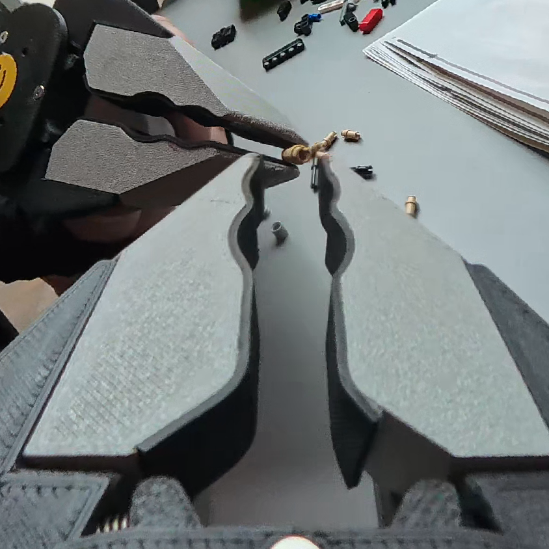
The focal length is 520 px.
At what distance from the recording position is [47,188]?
20.0 cm

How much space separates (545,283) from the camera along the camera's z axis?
7.93 inches

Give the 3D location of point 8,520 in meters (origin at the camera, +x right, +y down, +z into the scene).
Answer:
(-0.029, 0.026, 0.062)

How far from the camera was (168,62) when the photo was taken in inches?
6.86

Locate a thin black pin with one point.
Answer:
(315,174)

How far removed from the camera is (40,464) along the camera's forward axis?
68mm

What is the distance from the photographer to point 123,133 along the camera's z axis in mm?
182

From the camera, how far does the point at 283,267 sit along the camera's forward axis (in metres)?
0.282

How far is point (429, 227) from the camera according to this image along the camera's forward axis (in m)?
0.246

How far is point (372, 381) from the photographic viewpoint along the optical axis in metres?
0.075
